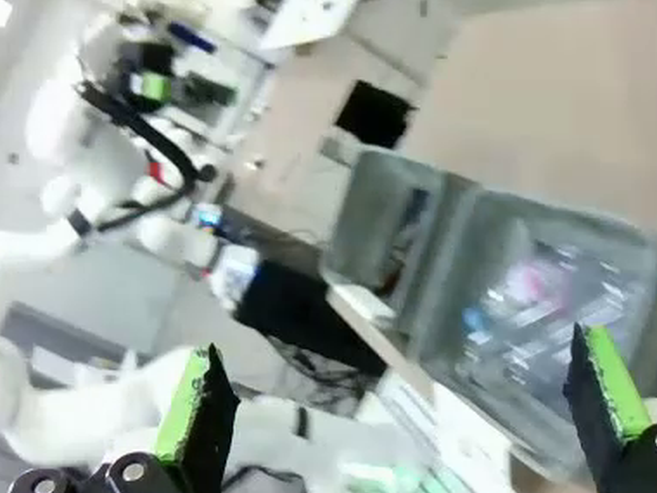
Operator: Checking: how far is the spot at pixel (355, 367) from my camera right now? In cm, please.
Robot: 218.4
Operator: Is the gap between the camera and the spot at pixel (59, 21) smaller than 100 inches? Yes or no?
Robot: no
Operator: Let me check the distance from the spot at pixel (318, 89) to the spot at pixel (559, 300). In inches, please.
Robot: 66.6
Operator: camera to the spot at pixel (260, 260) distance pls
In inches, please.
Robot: 80.5
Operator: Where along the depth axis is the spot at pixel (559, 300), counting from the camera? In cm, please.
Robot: 64.6
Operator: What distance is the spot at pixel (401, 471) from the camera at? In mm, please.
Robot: 995
